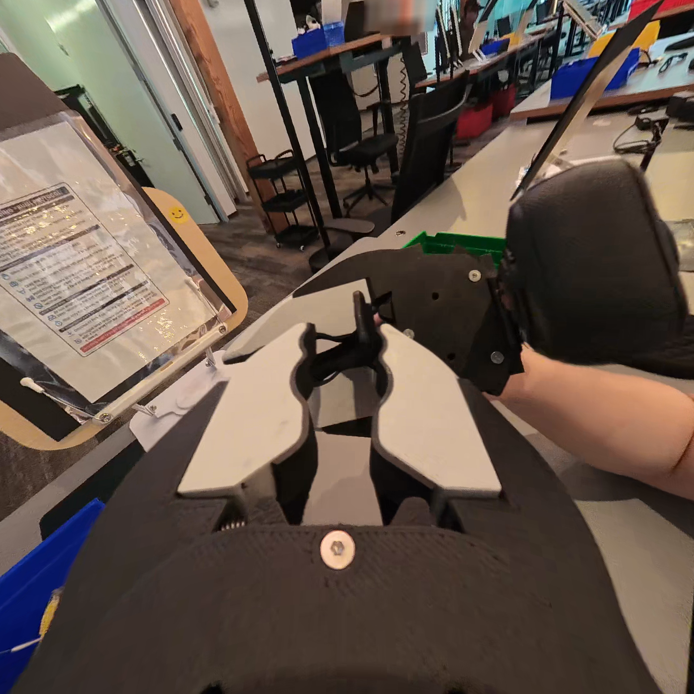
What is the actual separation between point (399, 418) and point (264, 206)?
9.433 feet

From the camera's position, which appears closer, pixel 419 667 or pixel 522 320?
pixel 419 667

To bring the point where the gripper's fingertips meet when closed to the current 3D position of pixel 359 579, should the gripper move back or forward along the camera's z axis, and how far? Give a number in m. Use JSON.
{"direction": "back", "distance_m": 0.098}

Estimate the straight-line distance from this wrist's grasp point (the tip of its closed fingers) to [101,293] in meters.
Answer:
0.411

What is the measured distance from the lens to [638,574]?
266mm

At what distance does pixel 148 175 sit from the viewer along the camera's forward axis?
3961 millimetres

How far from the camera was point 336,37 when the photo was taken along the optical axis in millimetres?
1811

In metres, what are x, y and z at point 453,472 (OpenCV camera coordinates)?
(0.024, 0.028, 0.066)

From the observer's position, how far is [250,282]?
2480 mm

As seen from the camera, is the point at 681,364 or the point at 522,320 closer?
the point at 522,320

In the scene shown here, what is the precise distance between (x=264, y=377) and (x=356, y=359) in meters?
0.059

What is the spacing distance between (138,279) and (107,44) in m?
4.374

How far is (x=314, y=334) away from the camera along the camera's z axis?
12.4cm

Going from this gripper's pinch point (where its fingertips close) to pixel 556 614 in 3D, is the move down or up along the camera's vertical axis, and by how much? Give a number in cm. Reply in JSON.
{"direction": "down", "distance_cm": 4.8}

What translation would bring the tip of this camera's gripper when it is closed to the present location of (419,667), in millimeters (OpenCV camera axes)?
(11, 51, -106)

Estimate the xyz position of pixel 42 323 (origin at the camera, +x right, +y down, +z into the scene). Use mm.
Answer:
(-370, -28, 354)

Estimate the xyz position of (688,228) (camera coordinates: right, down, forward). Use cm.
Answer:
(72.9, -25.3, 62.2)

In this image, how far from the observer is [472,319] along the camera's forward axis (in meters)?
0.143

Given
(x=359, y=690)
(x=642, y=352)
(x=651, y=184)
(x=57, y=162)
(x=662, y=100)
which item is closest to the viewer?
(x=359, y=690)

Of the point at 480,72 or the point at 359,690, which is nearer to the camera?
the point at 359,690

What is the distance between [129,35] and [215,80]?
1463 mm

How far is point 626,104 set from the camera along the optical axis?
1.235 metres

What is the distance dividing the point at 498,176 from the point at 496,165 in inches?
5.19

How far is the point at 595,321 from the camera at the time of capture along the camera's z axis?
64 millimetres

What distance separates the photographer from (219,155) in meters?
4.120

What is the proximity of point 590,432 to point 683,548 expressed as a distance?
0.472ft

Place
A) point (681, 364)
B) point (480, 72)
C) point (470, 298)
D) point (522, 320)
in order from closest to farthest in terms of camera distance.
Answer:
point (522, 320) < point (470, 298) < point (681, 364) < point (480, 72)
